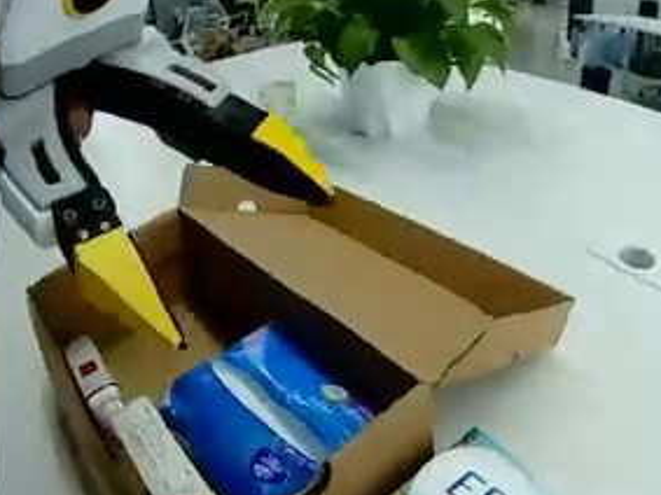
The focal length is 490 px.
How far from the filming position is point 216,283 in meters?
0.397

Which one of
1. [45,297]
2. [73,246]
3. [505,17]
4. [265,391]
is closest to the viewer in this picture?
[73,246]

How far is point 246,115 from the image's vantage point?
21.7 centimetres

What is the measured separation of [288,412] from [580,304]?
0.272m

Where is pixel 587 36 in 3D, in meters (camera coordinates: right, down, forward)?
(2.061, -1.816, 3.430)

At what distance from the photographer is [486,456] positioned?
8.25 inches

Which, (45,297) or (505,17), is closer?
(45,297)

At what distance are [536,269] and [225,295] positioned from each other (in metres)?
0.280

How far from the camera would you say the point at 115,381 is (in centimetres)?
33.2

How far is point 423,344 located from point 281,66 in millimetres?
1300

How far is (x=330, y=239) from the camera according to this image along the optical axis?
0.448 metres

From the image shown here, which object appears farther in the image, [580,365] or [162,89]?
[580,365]

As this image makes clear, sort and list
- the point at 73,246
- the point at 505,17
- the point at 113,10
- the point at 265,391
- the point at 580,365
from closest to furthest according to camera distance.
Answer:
the point at 73,246, the point at 113,10, the point at 265,391, the point at 580,365, the point at 505,17

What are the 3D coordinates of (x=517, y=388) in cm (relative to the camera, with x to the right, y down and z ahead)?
(12.9, 9.9, 31.7)

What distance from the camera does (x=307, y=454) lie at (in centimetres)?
22.6

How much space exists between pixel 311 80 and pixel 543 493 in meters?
1.144

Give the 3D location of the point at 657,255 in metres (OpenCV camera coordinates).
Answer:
(0.333, 0.004, 0.425)

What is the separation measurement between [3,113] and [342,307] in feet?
0.706

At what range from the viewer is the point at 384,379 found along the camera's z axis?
0.804ft

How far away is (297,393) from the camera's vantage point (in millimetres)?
265

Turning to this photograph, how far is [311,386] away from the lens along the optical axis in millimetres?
268

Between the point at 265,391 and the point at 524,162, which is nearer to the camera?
the point at 265,391

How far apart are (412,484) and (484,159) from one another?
540 millimetres
